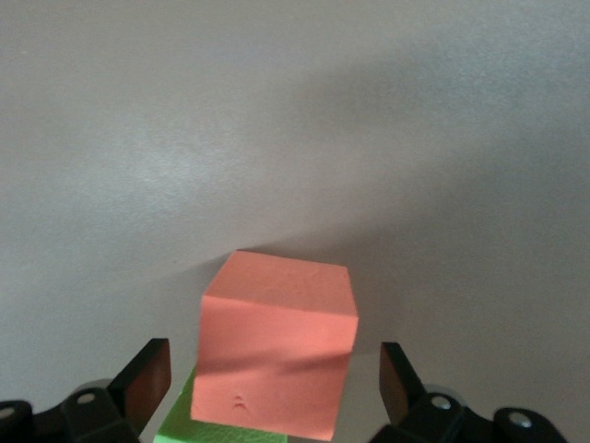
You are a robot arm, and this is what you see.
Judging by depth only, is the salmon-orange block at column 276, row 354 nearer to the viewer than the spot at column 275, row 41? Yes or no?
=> yes
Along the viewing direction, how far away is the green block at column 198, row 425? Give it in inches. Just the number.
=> 6.6
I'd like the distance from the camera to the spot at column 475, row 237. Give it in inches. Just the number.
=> 7.5
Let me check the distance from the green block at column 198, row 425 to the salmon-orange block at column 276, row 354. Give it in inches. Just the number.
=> 2.4
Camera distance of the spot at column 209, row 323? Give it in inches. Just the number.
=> 5.6
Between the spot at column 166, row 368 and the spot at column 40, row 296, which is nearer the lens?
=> spot at column 166, row 368
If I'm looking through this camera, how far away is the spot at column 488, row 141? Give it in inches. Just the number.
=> 7.1
